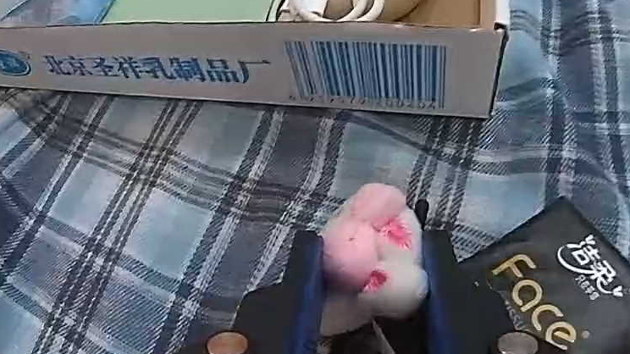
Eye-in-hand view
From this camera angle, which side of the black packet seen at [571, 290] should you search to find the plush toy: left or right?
Left

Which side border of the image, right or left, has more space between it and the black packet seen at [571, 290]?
Left

